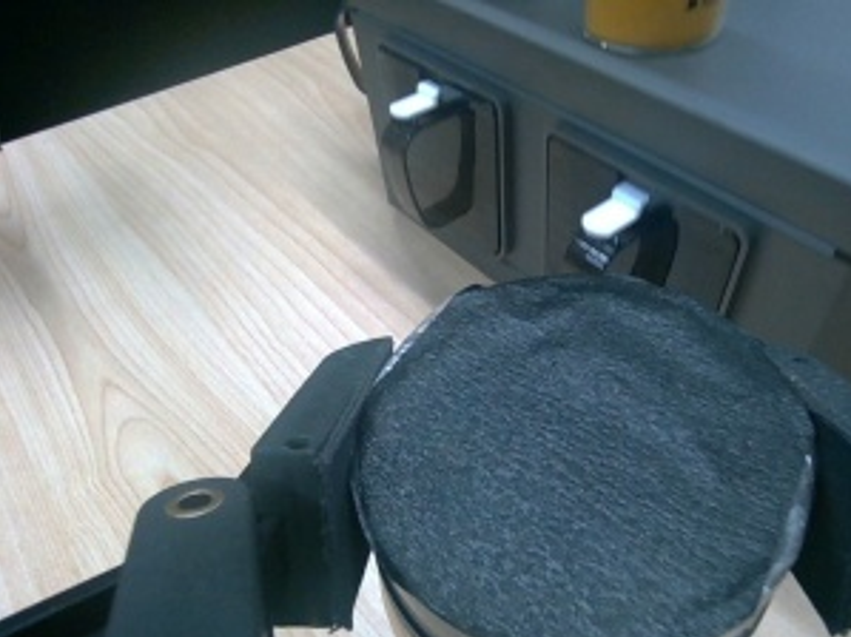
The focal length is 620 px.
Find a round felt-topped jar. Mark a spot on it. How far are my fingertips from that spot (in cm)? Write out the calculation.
Where the fingertips would meet: pixel (557, 378), depth ≈ 11.2 cm
Round felt-topped jar: pixel (582, 476), depth ≈ 6.9 cm
Ahead = object depth - fingertip depth = 6.9 - 11.2 = -4.3 cm
Right of the fingertips ≈ -0.1 cm
Down from the fingertips ≈ 0.8 cm
Straight-line distance = sqrt(ahead^2 + right^2 + down^2) = sqrt((-4.3)^2 + (-0.1)^2 + 0.8^2) = 4.4 cm
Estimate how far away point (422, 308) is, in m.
0.338
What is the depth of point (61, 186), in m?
0.444
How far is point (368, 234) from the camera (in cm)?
38.8
